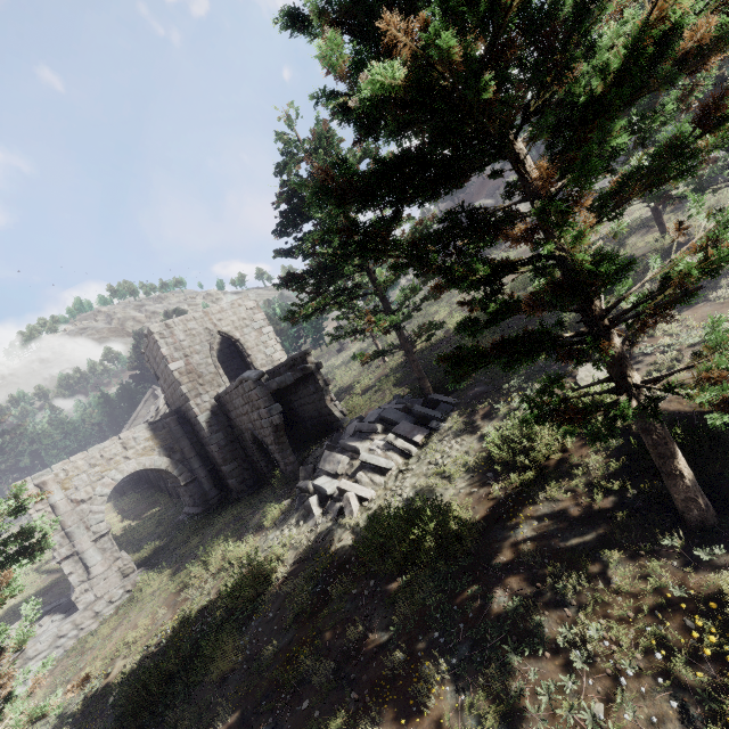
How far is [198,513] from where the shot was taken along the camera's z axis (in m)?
19.3

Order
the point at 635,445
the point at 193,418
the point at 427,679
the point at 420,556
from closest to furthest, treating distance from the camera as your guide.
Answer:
the point at 427,679 < the point at 635,445 < the point at 420,556 < the point at 193,418

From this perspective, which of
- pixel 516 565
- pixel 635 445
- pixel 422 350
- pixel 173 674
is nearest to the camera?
pixel 516 565

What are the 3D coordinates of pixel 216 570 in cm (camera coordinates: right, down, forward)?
(-521, 726, 1288)

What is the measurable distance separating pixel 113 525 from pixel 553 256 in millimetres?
33302

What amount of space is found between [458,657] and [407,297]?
9666mm

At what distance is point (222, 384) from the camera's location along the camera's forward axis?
19.4m

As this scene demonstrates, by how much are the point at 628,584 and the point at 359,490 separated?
6.70 metres

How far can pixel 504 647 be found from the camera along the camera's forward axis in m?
4.61

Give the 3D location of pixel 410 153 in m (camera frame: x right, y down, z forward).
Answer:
(0.55, -2.50, 4.32)

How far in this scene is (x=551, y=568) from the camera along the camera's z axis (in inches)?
205

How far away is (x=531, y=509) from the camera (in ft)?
21.0

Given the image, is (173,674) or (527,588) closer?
(527,588)

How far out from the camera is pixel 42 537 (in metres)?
8.37

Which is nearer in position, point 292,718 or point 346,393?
point 292,718

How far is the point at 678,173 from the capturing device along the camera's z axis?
3.52 meters

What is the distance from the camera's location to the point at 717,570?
3971 mm

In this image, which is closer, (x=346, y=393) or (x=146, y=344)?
(x=146, y=344)

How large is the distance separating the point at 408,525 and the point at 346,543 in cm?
252

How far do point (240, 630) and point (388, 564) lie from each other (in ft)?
14.2

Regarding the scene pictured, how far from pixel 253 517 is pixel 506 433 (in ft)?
38.0

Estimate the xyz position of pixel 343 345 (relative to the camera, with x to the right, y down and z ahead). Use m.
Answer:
(-2.68, -2.39, 46.38)

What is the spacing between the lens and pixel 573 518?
577cm
